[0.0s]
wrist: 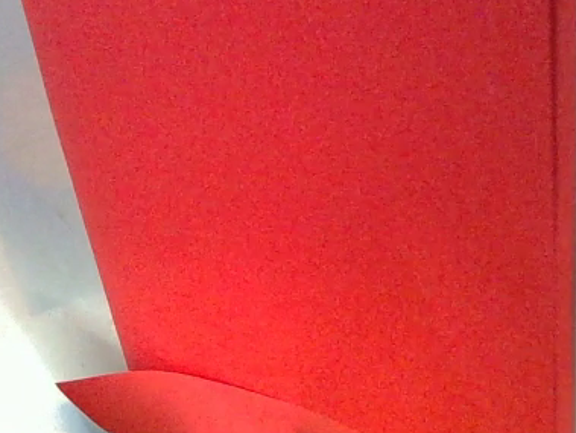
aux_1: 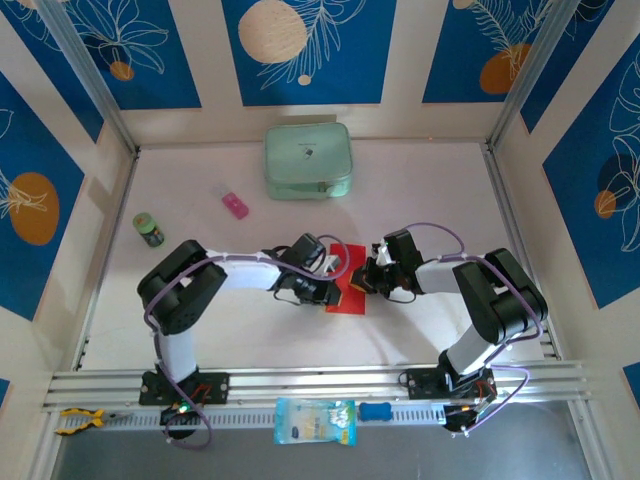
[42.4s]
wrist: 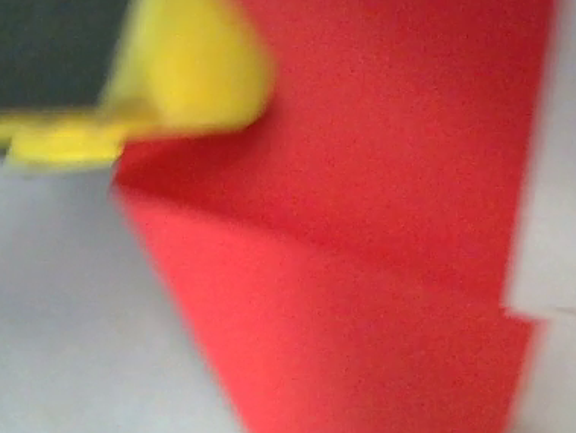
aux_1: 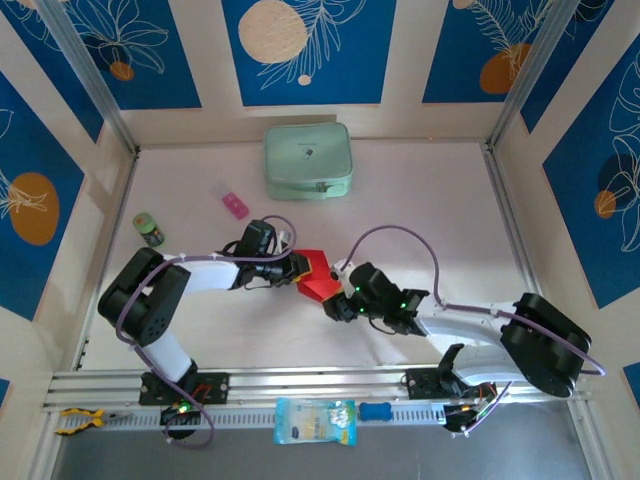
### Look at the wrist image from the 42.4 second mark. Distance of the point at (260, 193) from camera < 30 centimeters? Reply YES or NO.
YES

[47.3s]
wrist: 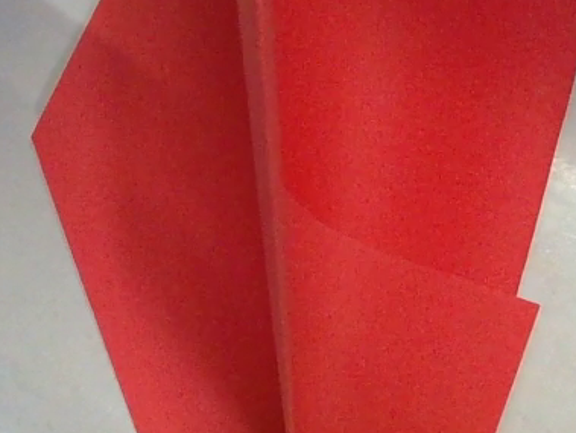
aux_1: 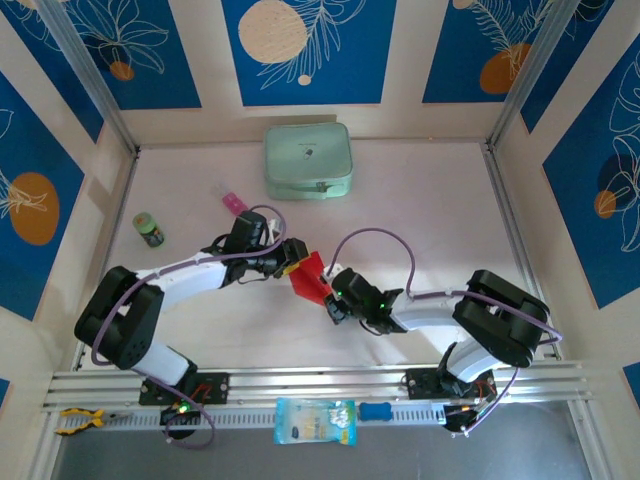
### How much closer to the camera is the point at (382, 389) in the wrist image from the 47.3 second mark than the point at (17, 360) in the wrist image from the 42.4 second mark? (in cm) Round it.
12 centimeters

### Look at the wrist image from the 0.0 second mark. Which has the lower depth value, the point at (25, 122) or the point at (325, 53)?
The point at (325, 53)

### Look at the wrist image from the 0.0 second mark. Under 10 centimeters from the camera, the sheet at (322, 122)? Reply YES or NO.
YES

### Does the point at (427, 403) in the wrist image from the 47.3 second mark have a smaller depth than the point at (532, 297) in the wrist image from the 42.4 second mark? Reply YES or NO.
YES

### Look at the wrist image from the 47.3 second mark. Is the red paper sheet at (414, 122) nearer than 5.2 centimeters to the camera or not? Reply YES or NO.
NO

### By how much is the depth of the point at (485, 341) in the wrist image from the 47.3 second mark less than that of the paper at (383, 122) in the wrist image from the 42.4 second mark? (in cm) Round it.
6 centimeters

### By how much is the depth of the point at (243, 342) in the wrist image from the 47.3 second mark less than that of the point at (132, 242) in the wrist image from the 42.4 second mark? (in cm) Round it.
10 centimeters

